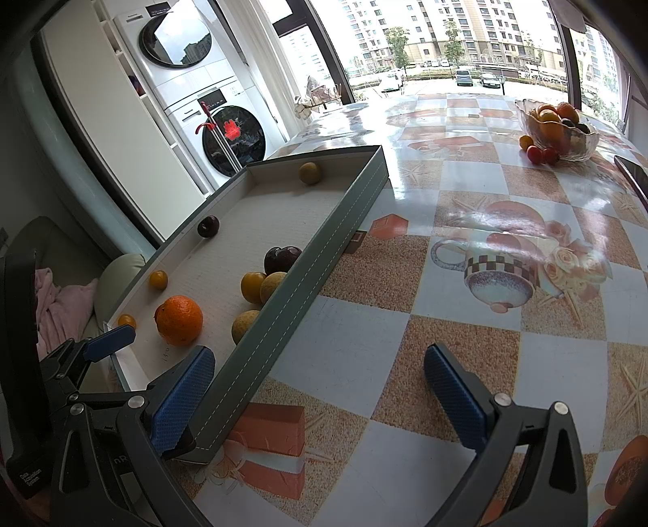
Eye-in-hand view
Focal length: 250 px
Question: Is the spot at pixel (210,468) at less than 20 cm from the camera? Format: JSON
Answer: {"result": true}

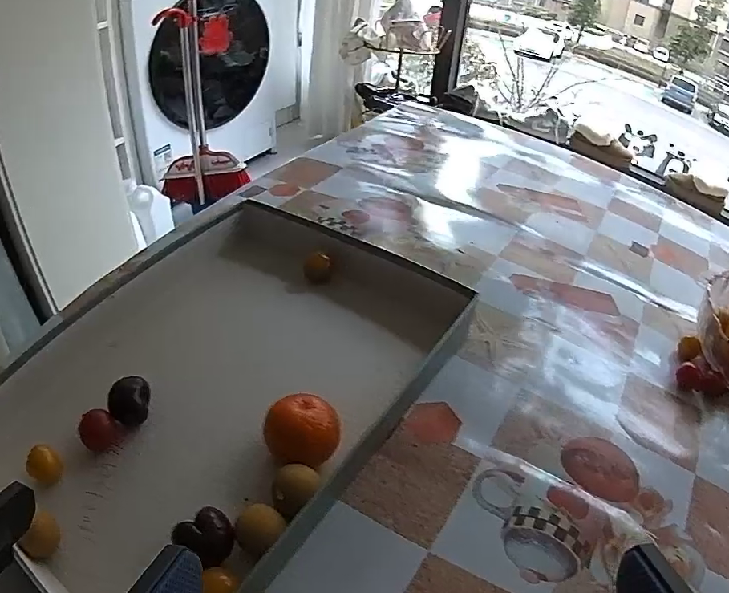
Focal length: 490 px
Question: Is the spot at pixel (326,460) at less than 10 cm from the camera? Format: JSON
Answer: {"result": false}

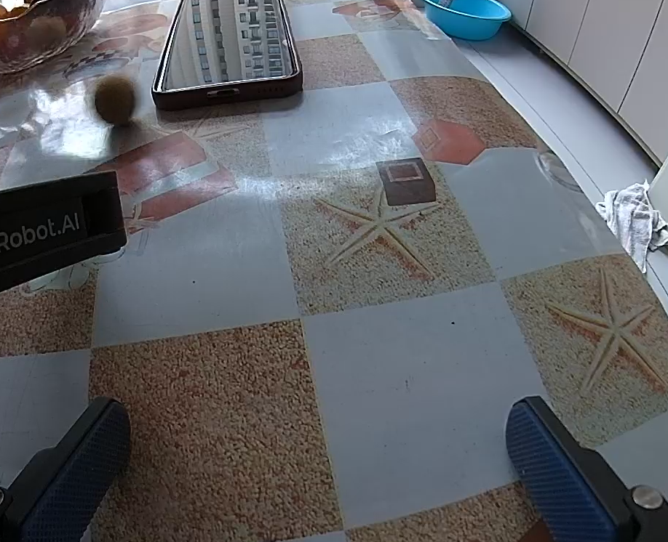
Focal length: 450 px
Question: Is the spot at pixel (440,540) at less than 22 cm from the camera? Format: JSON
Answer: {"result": true}

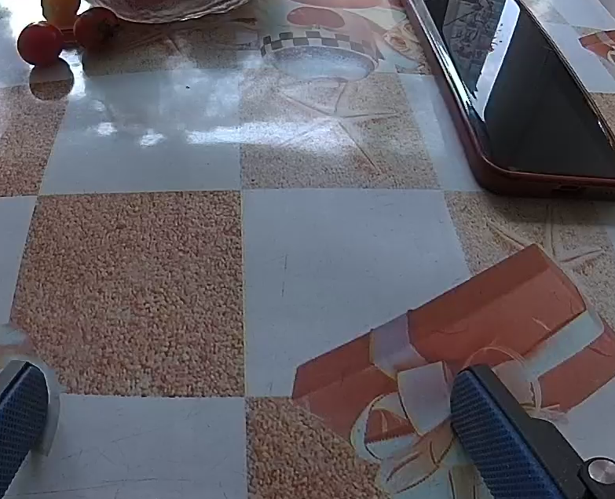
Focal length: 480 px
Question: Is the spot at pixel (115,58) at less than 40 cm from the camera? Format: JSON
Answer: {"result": true}

